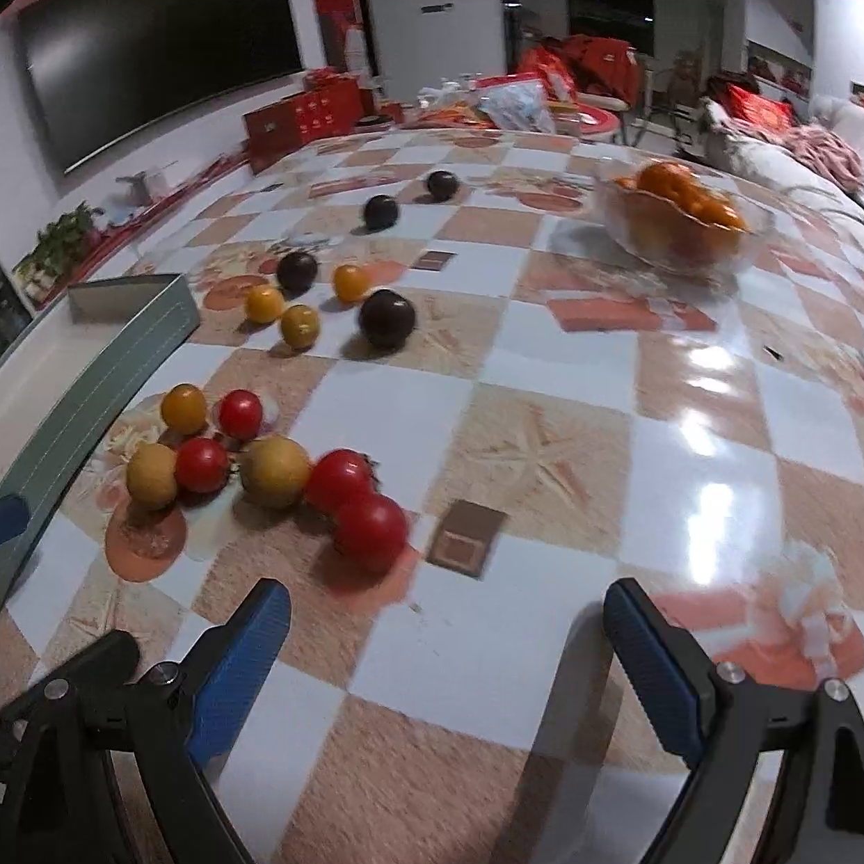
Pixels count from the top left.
Is the 40 millimeters opening of the gripper wide enough for the small brown card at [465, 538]?
A) No
B) Yes
Answer: B
which way does the small brown card need to move to get to the yellow fruit at [275, 466]? left or right?
A) left
B) right
Answer: A
Toward the red tomato at [372, 529], how far does the small brown card at [465, 538] need to go in each camera direction: left/right, up/down, forward/back?
A) 27 millimeters to the left, 5 millimeters up, 17 millimeters back
B) 27 millimeters to the right, 5 millimeters up, 17 millimeters back
Answer: A
Is the red tomato at [372, 529] too wide to be grasped by fingers that can open only to 40 millimeters?
A) No
B) Yes
Answer: A
